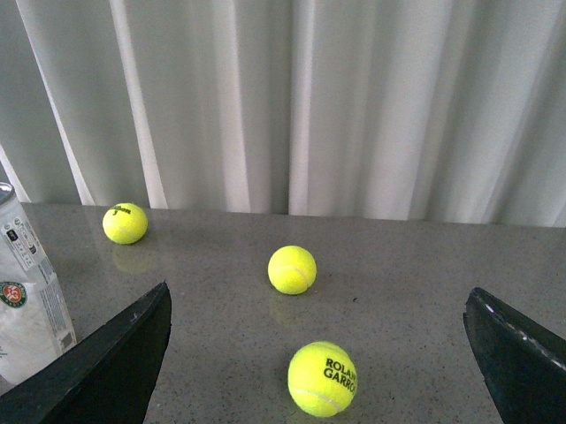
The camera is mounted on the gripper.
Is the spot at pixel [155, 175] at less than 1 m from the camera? yes
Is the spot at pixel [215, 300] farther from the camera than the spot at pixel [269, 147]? no
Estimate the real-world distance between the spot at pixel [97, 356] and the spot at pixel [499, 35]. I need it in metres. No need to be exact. 0.66 m
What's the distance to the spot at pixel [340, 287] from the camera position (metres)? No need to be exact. 0.52 m
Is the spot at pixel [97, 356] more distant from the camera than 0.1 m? no
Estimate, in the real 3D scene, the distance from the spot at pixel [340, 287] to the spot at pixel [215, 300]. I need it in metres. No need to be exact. 0.18 m
